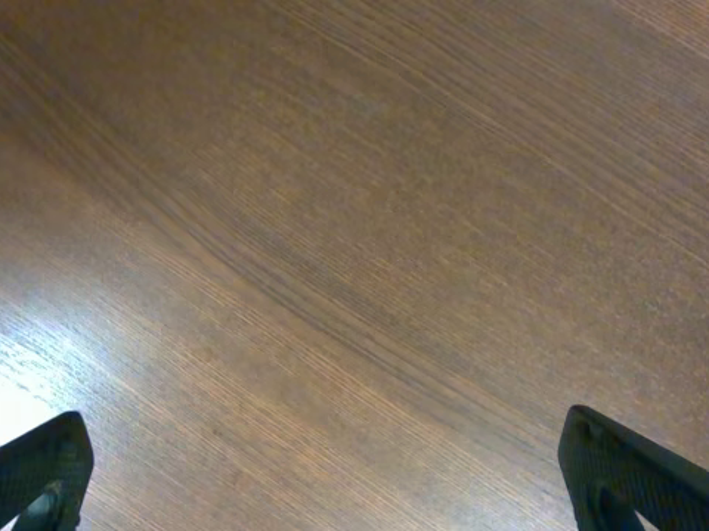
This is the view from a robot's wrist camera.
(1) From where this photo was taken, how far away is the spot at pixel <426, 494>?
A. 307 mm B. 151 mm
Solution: A.
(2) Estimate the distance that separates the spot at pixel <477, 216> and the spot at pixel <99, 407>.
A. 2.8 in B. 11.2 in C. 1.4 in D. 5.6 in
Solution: B.
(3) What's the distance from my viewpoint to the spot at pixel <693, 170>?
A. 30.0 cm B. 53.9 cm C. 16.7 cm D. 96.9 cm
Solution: A.
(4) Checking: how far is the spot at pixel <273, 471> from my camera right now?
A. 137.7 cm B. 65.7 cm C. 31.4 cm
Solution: C.
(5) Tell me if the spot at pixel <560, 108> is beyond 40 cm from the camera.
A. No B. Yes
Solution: A.
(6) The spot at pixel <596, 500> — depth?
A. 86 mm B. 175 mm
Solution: A.
